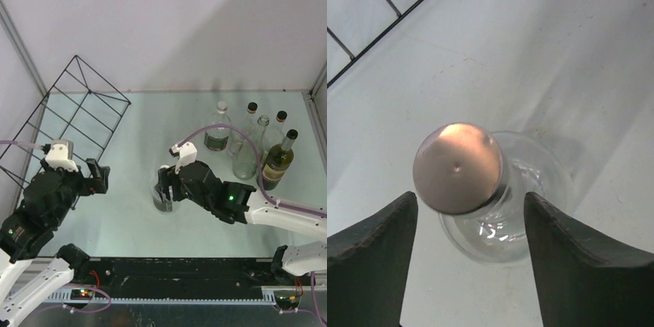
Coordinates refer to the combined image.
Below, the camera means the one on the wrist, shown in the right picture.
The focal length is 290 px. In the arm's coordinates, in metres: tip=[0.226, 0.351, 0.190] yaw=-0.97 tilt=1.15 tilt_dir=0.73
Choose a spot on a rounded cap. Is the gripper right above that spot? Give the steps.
Rounded cap: pixel (458, 168)
Spot straight below the gripper: (469, 198)
Error right in the picture ≈ 0.012 m, ignoring height (the point only appears left of the landing spot because of the viewpoint)
Error up in the picture ≈ 0.004 m
Picture right, in the arm's axes = (cos(yaw), sin(yaw)) = (cos(-0.97), sin(-0.97)) = (0.565, -0.825)
Picture up, in the arm's axes = (-sin(yaw), cos(yaw)) = (0.825, 0.565)
Move = error right · picture right + error up · picture up = 0.012 · (0.565, -0.825) + 0.004 · (0.825, 0.565) = (0.010, -0.008) m
Goal = tip + move = (0.226, 0.351) + (0.010, -0.008) = (0.236, 0.343) m
Length of the move = √(0.010² + (-0.008)²) = 0.013 m
Lined up (within 0.02 m)? 0.013 < 0.02, so yes
